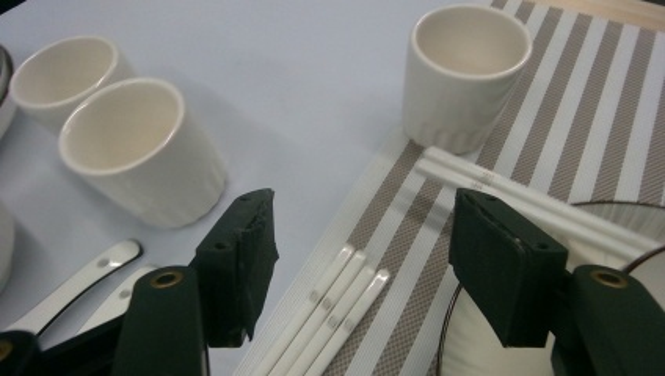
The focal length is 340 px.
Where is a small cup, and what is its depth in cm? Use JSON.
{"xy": [79, 65], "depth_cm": 22.0}
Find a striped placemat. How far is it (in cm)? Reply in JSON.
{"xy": [576, 144], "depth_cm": 22.1}
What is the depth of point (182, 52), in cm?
30.4
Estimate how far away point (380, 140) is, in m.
0.237
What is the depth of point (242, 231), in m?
0.075
